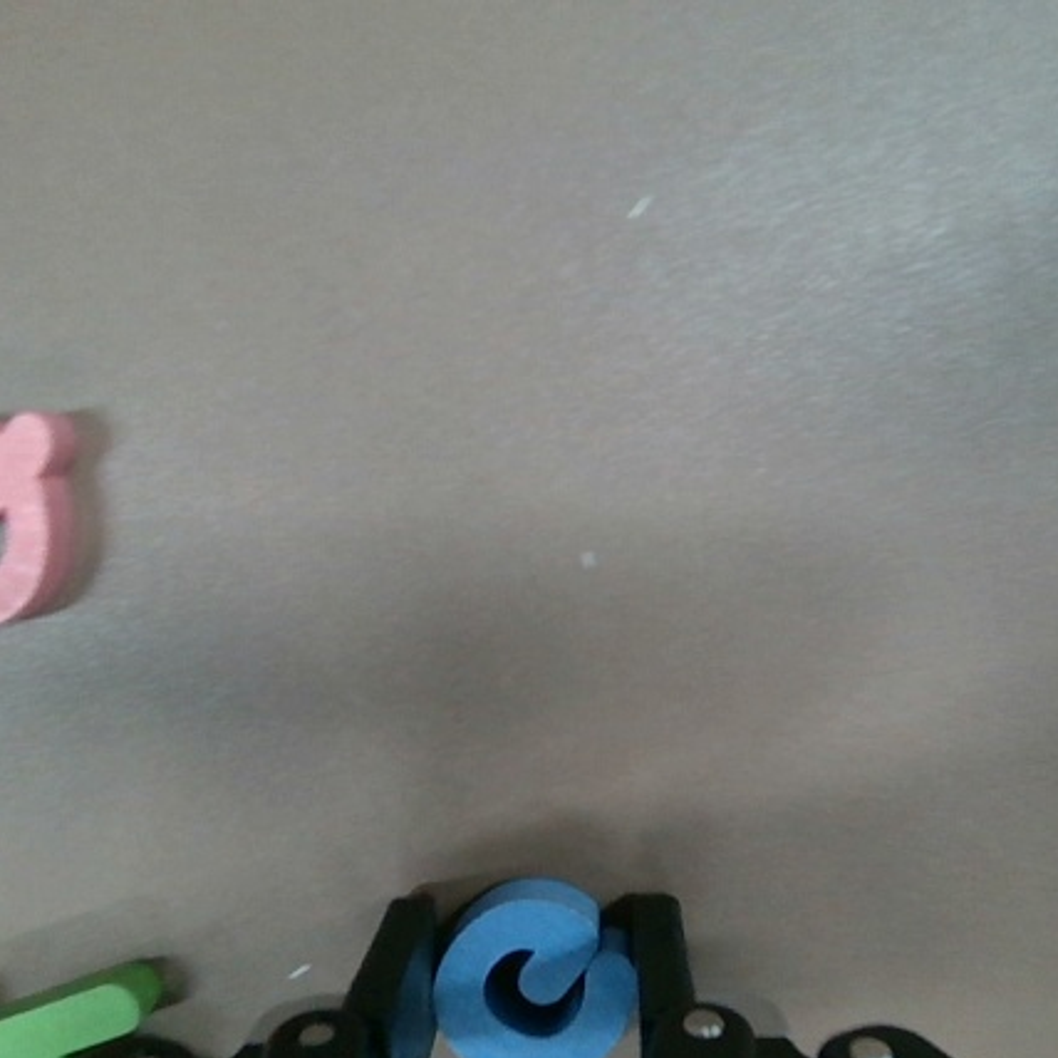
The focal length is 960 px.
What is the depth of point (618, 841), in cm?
15.5
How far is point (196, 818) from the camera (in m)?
0.16
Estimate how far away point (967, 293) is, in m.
0.14
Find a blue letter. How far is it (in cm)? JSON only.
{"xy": [526, 987], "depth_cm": 14.9}
